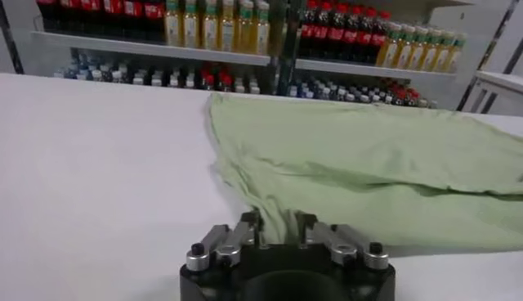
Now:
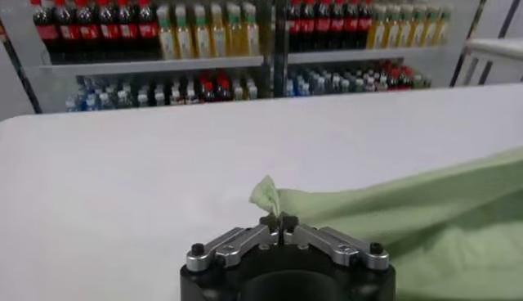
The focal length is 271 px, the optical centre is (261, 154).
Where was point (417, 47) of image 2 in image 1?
[426, 72]
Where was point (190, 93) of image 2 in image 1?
[189, 84]
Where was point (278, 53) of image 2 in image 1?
[286, 57]
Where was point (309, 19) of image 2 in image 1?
[322, 25]
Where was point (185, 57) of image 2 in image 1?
[189, 46]
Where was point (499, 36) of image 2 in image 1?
[504, 72]
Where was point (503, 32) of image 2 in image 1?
[510, 69]
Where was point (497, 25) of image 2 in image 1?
[504, 61]
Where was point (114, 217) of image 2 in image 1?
[63, 205]
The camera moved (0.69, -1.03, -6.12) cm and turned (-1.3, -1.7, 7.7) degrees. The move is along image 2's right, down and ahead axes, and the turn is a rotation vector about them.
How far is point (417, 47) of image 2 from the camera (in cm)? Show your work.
Same point in image 1: (426, 72)
Lens distortion: small
With the camera's turn undone = (426, 72) rotated by (1.3, 1.7, -7.7) degrees = (425, 41)
Shift in x = 425 - 417 = 8 px, too small to triangulate
Estimated depth ~ 135.4 cm
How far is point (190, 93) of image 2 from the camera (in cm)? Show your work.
Same point in image 1: (189, 84)
Lens distortion: small
With the camera's turn undone = (189, 84) rotated by (1.3, 1.7, -7.7) degrees = (188, 88)
Shift in y = 88 - 93 = -5 px, too small to triangulate
Estimated depth ~ 124.2 cm
